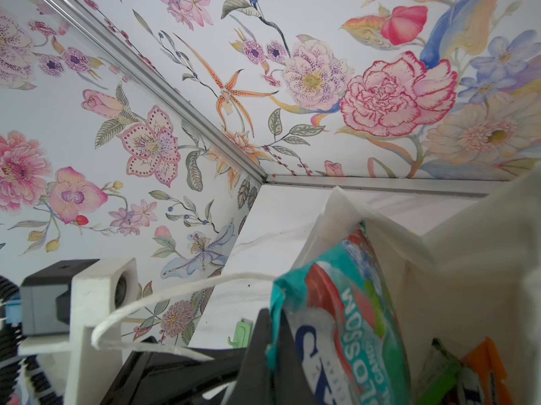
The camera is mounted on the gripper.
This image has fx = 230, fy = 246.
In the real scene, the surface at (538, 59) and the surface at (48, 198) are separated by 73.9 cm, point to point.
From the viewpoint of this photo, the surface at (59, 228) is 45.4 cm away.
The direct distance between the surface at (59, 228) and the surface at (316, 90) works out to 55.2 cm.
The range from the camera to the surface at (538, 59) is 21.8 cm.
